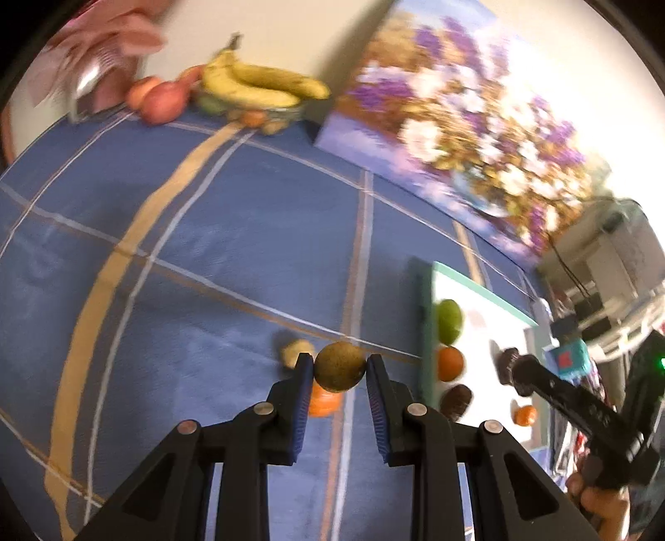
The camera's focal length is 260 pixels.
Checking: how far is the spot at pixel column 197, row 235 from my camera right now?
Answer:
Approx. 0.212m.
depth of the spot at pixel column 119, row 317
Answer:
Approx. 0.148m.
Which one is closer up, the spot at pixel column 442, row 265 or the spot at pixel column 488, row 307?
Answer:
The spot at pixel column 442, row 265.
